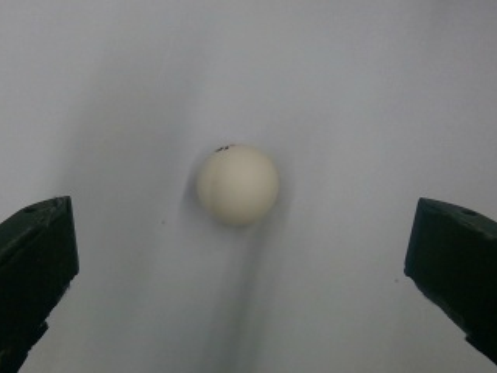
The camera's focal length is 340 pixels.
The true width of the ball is 4.0 cm.
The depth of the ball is 15.4 cm.
